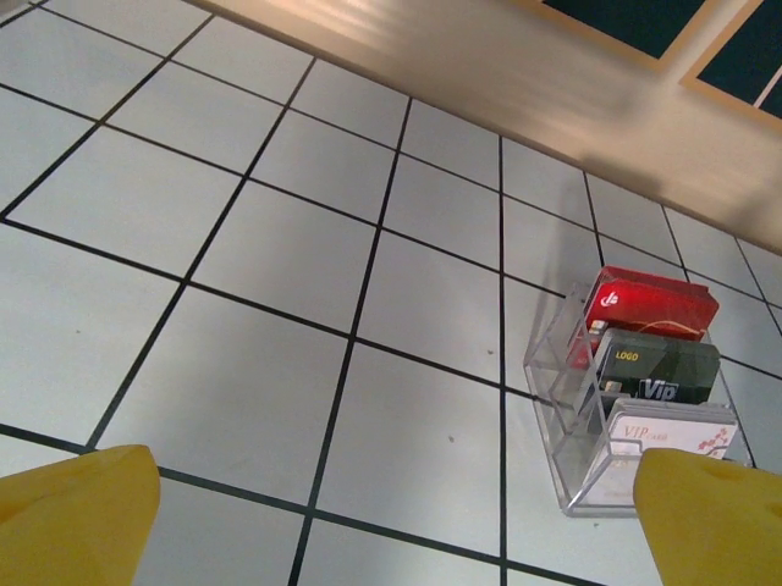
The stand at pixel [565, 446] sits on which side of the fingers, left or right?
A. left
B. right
B.
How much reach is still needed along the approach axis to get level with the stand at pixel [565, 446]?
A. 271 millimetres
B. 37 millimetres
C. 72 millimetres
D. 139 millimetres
D.
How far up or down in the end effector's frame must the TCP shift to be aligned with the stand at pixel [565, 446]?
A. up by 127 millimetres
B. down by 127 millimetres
B.
